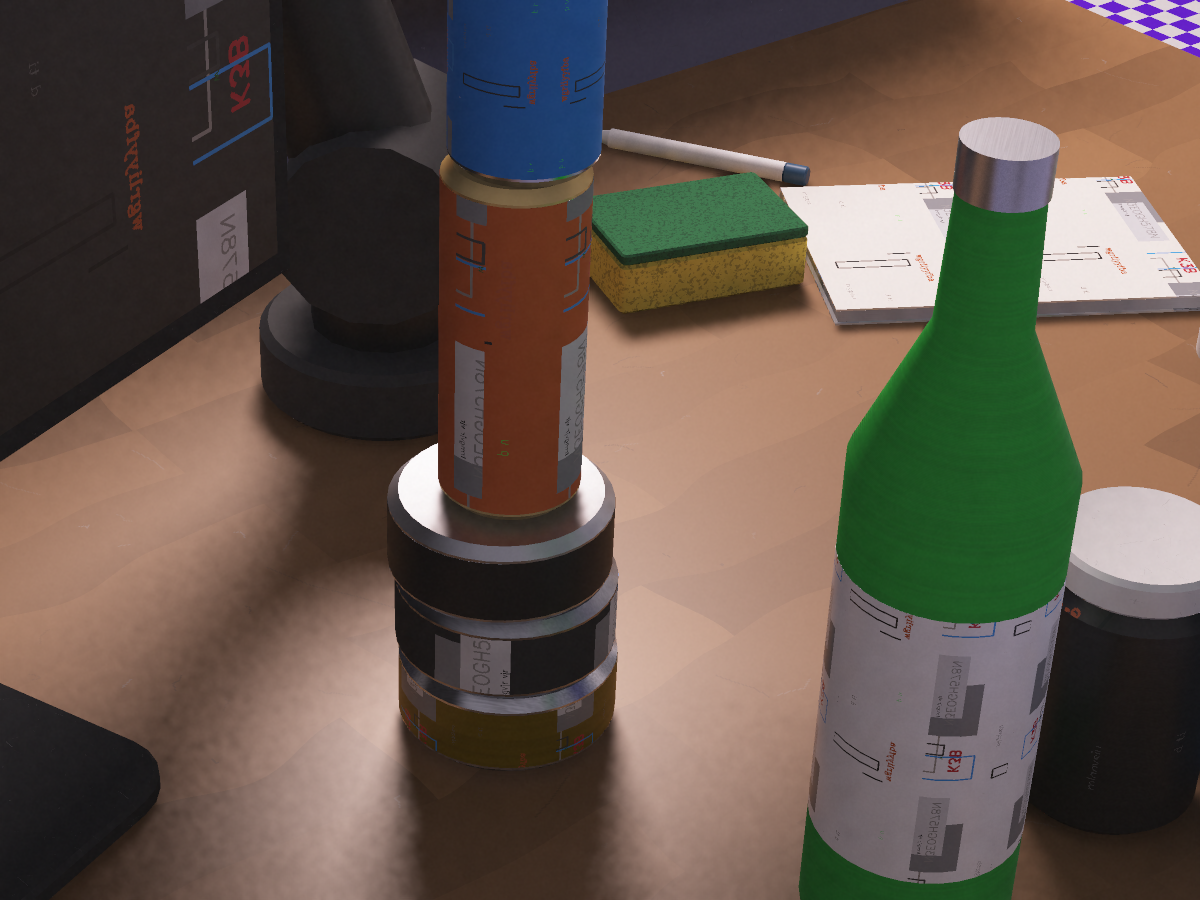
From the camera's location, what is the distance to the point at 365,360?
1.14 meters

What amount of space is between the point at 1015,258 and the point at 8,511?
51.8 centimetres

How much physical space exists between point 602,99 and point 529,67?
0.126 feet

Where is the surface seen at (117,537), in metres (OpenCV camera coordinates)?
(-0.207, 0.038, 1.076)

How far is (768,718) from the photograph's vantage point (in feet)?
3.25

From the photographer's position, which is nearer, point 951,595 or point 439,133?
point 951,595

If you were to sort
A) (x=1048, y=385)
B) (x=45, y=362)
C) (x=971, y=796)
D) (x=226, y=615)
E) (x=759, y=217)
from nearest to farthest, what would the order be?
1. (x=1048, y=385)
2. (x=971, y=796)
3. (x=45, y=362)
4. (x=226, y=615)
5. (x=759, y=217)

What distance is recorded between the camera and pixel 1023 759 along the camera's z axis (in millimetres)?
841

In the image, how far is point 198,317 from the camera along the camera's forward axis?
1.00 m

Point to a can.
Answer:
[512, 342]

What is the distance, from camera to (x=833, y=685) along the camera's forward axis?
83.9 cm

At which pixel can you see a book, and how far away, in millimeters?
(905, 233), 1325 millimeters

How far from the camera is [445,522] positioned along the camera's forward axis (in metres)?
0.91

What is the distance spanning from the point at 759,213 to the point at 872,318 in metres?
0.08

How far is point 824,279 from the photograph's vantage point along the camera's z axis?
127.8 centimetres

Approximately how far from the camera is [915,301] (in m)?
1.26

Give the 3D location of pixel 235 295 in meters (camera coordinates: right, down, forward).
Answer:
(-0.148, -0.063, 1.020)

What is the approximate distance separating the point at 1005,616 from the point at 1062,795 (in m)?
0.16
